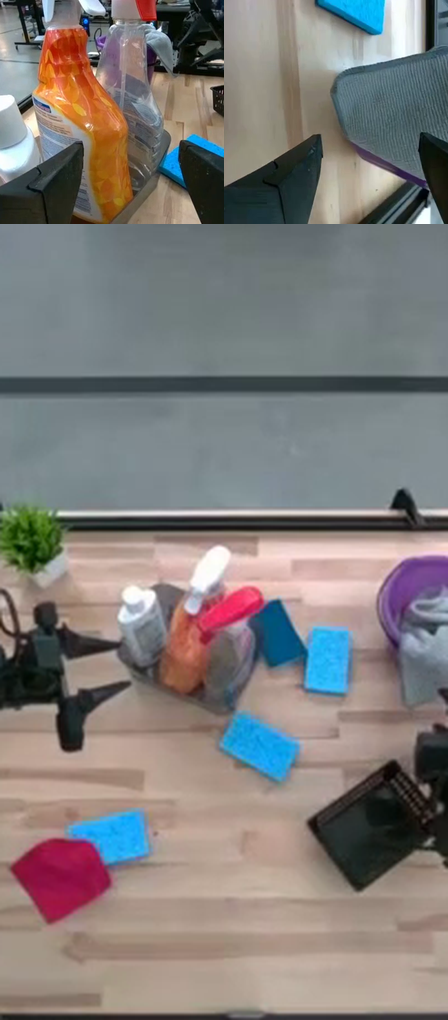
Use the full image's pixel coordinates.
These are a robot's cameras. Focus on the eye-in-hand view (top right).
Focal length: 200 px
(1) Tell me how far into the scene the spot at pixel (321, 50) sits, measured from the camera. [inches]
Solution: ~8.6 inches
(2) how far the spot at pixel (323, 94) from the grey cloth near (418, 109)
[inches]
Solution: ~4.8 inches
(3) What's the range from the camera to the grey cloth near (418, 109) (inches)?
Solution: ~5.0 inches
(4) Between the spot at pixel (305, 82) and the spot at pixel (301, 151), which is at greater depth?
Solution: the spot at pixel (305, 82)
